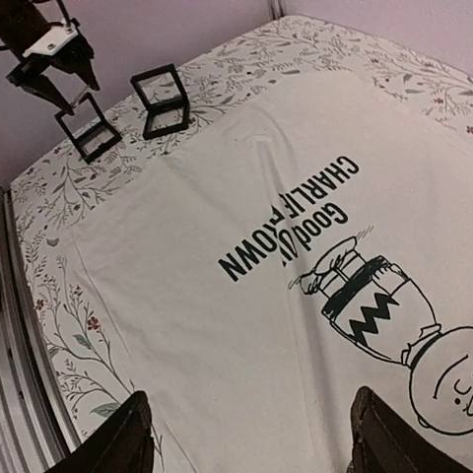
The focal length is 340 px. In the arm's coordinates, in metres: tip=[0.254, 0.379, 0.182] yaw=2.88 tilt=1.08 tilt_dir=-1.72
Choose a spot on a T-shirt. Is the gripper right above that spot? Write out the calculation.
T-shirt: at (325, 248)
Where the gripper would land: (296, 431)
Error right in the image: about 0.040 m
Error up in the image: about 0.160 m
Image right, in the arm's axes = (cos(yaw), sin(yaw)) = (cos(2.88), sin(2.88)) = (-0.966, 0.259)
Image up, in the arm's axes = (-sin(yaw), cos(yaw)) = (-0.259, -0.966)
Move = error right * image right + error up * image up = 0.040 * (-0.966, 0.259) + 0.160 * (-0.259, -0.966) = (-0.080, -0.144) m
Goal = tip + move = (0.254, 0.379) + (-0.080, -0.144) = (0.174, 0.235) m
Distance to move = sqrt((-0.080)^2 + (-0.144)^2) = 0.165 m
Lined up (within 0.02 m)? 0.165 >= 0.02, so no
